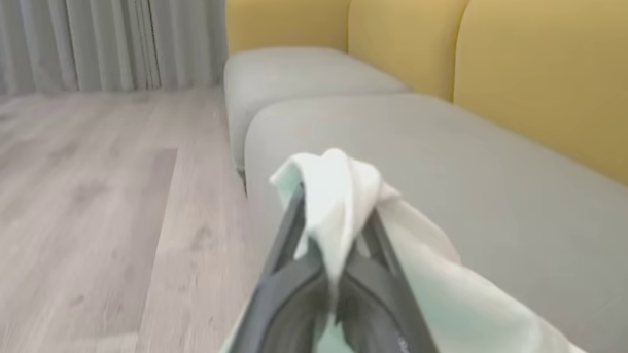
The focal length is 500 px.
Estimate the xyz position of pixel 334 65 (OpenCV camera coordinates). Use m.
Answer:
(0.076, -0.418, 1.868)

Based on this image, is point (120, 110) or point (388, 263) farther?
point (120, 110)

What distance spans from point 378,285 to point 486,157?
32.76 inches

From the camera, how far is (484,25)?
126.6 cm

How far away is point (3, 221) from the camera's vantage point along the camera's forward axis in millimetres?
1517

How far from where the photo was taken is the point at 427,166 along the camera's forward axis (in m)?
0.82

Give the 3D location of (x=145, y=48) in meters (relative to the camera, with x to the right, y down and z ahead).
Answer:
(-1.104, -0.842, 3.294)

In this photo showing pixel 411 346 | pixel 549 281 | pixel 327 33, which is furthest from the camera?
pixel 327 33

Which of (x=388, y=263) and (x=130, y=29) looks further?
(x=130, y=29)

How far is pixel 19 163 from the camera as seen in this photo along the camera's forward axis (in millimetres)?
2008

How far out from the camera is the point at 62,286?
1.20 meters

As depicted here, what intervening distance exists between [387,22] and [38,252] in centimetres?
144.1

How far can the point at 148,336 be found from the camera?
1.02 metres

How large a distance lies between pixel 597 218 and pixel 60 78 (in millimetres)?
3391

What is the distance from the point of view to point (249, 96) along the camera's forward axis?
155.3cm

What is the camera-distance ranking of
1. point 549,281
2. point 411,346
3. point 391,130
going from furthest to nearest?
point 391,130 > point 549,281 > point 411,346

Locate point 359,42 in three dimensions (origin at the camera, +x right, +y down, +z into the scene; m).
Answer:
(0.218, -0.636, 2.355)

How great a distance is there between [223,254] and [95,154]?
106.7cm

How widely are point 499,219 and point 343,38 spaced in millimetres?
2076

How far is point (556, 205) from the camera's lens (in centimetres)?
67.3

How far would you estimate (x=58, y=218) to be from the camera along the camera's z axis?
153.4 cm

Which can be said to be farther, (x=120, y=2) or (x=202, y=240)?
(x=120, y=2)

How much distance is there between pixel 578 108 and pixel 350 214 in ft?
3.30
